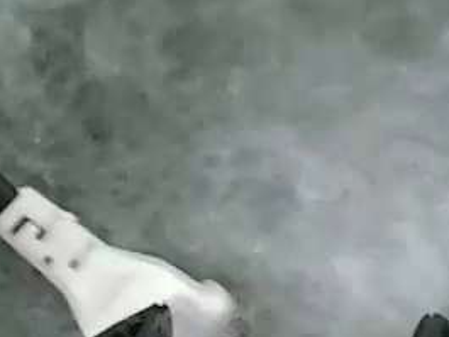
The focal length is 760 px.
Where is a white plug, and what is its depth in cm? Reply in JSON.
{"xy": [109, 283], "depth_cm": 13.1}
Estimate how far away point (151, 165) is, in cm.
13.3
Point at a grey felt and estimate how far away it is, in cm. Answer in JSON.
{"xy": [200, 43], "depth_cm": 13.2}
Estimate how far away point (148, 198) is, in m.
0.134
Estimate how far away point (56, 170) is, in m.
0.133
